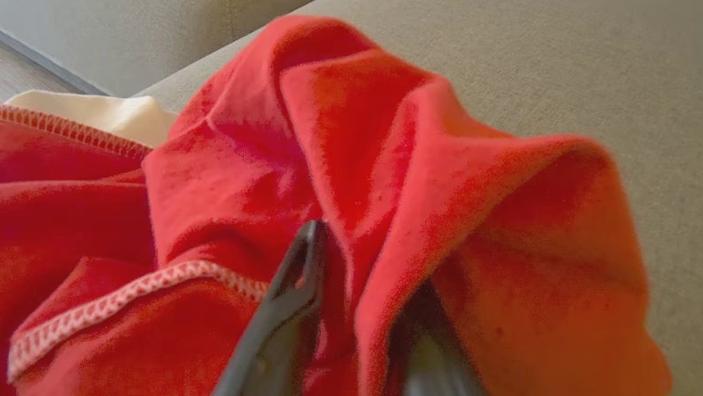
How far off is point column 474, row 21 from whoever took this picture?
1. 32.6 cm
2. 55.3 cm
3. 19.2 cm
1. 32.6 cm

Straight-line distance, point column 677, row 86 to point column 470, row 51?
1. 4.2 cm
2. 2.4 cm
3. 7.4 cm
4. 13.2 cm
4. 13.2 cm

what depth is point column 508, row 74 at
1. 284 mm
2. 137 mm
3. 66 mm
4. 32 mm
1. 284 mm

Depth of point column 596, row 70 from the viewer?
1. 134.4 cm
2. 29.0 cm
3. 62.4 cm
2. 29.0 cm

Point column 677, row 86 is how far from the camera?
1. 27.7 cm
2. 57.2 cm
1. 27.7 cm

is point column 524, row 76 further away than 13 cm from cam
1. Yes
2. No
1. Yes

